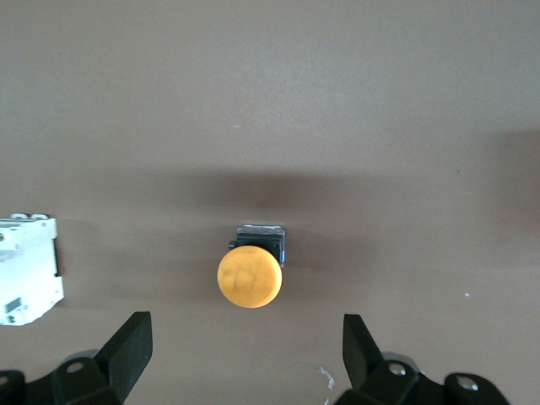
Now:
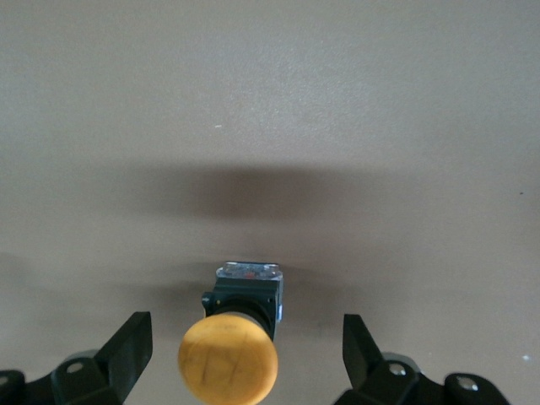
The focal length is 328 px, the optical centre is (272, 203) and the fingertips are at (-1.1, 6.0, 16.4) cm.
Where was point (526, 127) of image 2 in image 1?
[460, 123]
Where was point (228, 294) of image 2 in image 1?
[247, 241]
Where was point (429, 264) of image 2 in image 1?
[392, 225]
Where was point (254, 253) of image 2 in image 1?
[263, 219]
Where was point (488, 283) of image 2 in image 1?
[436, 239]
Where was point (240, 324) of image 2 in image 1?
[258, 251]
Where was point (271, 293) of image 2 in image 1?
[276, 241]
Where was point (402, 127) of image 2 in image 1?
[369, 124]
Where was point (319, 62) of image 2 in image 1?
[308, 79]
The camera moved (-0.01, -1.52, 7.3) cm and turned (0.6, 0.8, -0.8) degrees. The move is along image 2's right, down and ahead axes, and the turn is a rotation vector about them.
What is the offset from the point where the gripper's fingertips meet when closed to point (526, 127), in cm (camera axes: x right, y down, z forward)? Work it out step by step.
Match in image 1: (460, 123)
Lens distortion: small
Without the rotation = (460, 123) rotated by (-0.6, -0.8, 0.8) degrees = (455, 130)
Parallax in x = 455 - 526 = -71 px
Pixels from centre = 455 - 272 = 183 px
Depth = (focal length · move right - pixels from centre · move ahead) / parallax = (328 · (-0.01) - 183 · 7.3) / (-71) = (-3.28 - 1335.9) / (-71) = -1339.18 / (-71) = 18.9 cm
Right of the camera ≈ 14.9 cm
Down from the camera ≈ -4.4 cm
From the fingertips = (right, down, depth) - fingertips = (14.9, -4.4, 18.9) - (-1.1, 6.0, 16.4) = (16.0, -10.4, 2.5) cm
Between the fingers? no
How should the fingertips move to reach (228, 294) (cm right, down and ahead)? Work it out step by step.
Match in image 1: (247, 241)
Lens distortion: small
Without the rotation = (247, 241) rotated by (-0.6, -0.8, 0.8) degrees = (242, 244)
Parallax in y = 244 - 294 = -50 px
Pixels from centre = 244 - 203 = 41 px
Depth = (focal length · move down - pixels from centre · move ahead) / parallax = (328 · (-1.52) - 41 · 7.3) / (-50) = (-498.56 - 299.3) / (-50) = -797.86 / (-50) = 16.0 cm
Right of the camera = (x - centre x) · depth / focal length = (228 - 272) · 16.0 / 328 = -2.1 cm
Down from the camera = (y - centre y) · depth / focal length = (294 - 203) · 16.0 / 328 = 4.4 cm
From the fingertips = (right, down, depth) - fingertips = (-2.1, 4.4, 16.0) - (-1.1, 6.0, 16.4) = (-1.0, -1.6, -0.4) cm
Between the fingers? maybe
